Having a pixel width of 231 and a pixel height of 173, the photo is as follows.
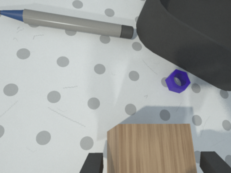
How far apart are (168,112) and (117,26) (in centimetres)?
9.4

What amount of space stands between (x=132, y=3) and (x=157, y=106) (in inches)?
4.59

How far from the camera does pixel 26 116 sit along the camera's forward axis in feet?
0.482

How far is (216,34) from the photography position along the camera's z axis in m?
0.209

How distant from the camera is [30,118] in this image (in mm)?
147

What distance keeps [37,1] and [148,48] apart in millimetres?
117

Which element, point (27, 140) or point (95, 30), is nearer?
point (27, 140)

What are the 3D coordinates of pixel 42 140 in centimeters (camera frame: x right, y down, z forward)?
(-5.5, 4.1, 14.3)

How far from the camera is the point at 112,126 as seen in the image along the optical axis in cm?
15.6

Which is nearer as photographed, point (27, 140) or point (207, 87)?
point (27, 140)

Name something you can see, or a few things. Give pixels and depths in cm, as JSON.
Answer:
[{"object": "block", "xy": [151, 148], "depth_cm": 10.8}, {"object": "marker", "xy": [69, 22], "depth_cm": 16.8}, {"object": "nut", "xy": [181, 78], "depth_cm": 17.9}, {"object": "bin", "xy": [221, 24], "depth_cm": 21.6}]

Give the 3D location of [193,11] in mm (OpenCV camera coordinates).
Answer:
(92, -89, 214)

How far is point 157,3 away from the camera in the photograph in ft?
0.475

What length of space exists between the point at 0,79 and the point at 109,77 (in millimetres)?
88

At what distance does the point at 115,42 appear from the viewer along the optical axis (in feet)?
0.602

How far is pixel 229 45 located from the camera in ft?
0.681

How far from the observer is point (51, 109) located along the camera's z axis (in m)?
0.152
